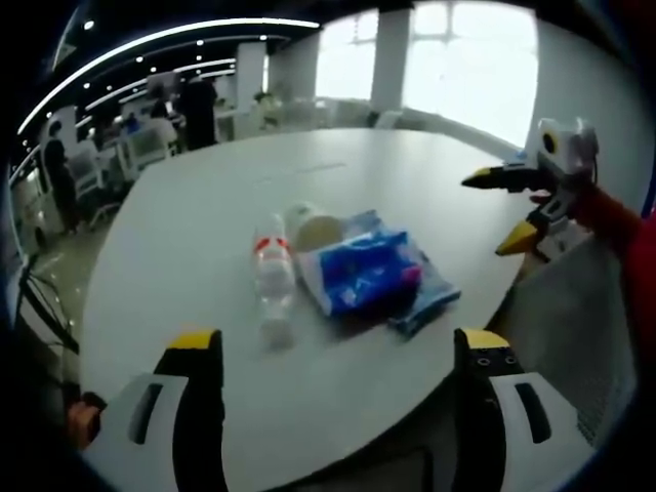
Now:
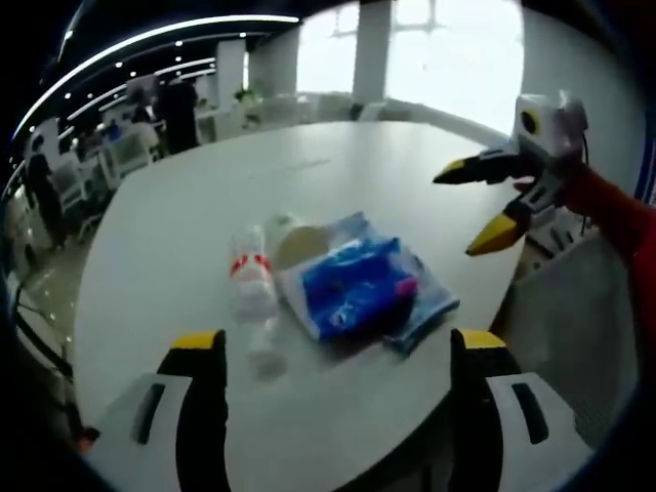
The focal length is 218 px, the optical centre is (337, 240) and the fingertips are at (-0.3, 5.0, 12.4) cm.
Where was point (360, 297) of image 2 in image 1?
[370, 280]
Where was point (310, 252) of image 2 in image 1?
[326, 240]
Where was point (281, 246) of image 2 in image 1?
[300, 231]
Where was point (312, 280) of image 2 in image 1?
[328, 260]
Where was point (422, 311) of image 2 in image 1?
[425, 298]
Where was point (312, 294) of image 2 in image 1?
[328, 272]
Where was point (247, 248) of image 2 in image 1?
[269, 232]
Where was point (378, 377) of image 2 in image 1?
[382, 357]
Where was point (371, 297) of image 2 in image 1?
[380, 280]
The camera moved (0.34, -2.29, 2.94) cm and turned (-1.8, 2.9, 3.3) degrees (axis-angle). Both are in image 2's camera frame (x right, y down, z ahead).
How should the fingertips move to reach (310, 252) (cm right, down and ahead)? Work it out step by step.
Match in image 1: (326, 240)
Lens distortion: small
Without the rotation = (326, 240) rotated by (1.8, -2.9, -3.3) degrees = (315, 234)
Disparity in y = 234 - 252 = -18 px
Pixels from centre = 234 - 240 = -6 px
Depth = (focal length · move down - pixels from centre · move ahead) / disparity = (218 · (-2.29) - (-6) · 2.94) / (-18) = (-499.22 - (-17.64)) / (-18) = -481.58 / (-18) = 26.8 cm
Right of the camera = (x - centre x) · depth / focal length = (310 - 337) · 26.8 / 218 = -3.3 cm
Down from the camera = (y - centre y) · depth / focal length = (252 - 240) · 26.8 / 218 = 1.5 cm
From the fingertips = (right, down, depth) - fingertips = (-3.3, 1.5, 26.8) - (-0.3, 5.0, 12.4) = (-3.0, -3.5, 14.4) cm
Between the fingers? no
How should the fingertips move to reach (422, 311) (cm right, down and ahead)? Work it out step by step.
Match in image 1: (425, 298)
Lens distortion: small
Without the rotation = (425, 298) rotated by (1.8, -2.9, -3.3) degrees = (415, 285)
Disparity in y = 285 - 311 = -26 px
Pixels from centre = 285 - 240 = 45 px
Depth = (focal length · move down - pixels from centre · move ahead) / disparity = (218 · (-2.29) - 45 · 2.94) / (-26) = (-499.22 - 132.3) / (-26) = -631.52 / (-26) = 24.3 cm
Right of the camera ≈ 10.5 cm
Down from the camera ≈ 8.7 cm
From the fingertips = (right, down, depth) - fingertips = (10.5, 8.7, 24.3) - (-0.3, 5.0, 12.4) = (10.8, 3.7, 11.9) cm
Between the fingers? no
